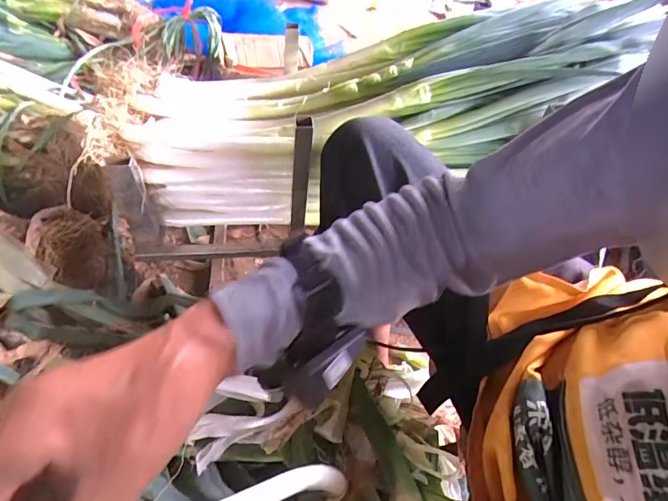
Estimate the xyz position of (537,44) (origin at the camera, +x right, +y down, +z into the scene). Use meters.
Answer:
(0.298, -0.303, 0.606)

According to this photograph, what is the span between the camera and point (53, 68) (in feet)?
3.38

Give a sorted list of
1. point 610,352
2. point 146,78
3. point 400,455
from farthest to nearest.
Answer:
point 146,78 > point 400,455 > point 610,352

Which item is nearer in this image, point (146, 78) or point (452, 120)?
point (452, 120)

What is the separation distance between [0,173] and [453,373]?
86.3 cm

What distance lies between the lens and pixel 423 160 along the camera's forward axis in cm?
50.4

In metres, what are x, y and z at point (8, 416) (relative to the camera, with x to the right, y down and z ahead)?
(-0.134, 0.068, 0.170)

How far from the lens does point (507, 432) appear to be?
0.37m

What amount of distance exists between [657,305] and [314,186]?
47.6cm

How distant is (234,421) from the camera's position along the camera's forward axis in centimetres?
50.0

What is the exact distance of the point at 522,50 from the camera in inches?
24.04

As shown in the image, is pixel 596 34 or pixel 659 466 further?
pixel 596 34

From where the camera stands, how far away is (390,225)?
0.32 metres

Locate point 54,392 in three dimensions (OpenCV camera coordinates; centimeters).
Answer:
(-12.3, 6.2, 18.2)

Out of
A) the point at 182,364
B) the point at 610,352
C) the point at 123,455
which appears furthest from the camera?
the point at 610,352

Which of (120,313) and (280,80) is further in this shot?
(280,80)

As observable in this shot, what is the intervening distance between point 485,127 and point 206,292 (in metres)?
0.62

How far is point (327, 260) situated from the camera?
0.29 metres

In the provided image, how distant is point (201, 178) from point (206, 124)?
0.10 metres

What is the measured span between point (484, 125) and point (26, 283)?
746 mm

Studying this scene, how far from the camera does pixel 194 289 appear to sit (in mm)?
880

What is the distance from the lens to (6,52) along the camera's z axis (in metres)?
1.02

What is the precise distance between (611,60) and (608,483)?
534mm
